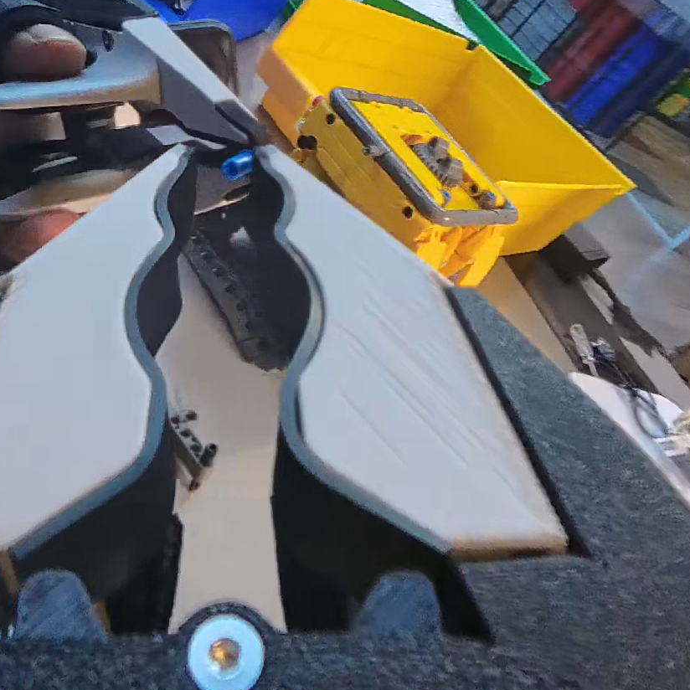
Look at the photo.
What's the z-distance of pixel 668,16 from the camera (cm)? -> About 452.5 centimetres
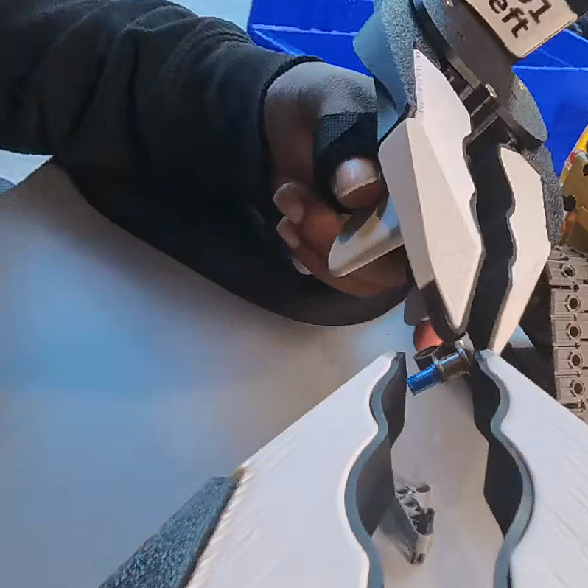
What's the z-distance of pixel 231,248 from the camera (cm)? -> About 32.9 centimetres
